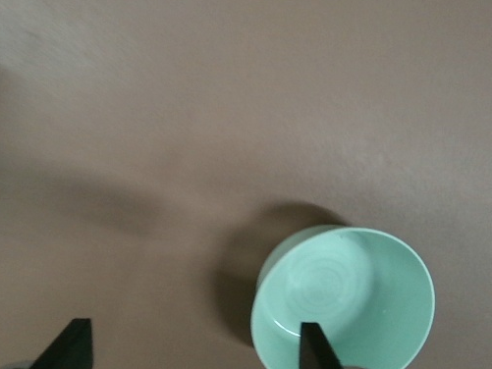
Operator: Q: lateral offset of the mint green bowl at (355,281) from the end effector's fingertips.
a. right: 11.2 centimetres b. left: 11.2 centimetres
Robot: a
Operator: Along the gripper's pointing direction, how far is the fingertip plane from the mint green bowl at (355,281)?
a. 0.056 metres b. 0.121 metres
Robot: b
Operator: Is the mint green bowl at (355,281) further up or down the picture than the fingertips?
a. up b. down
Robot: a
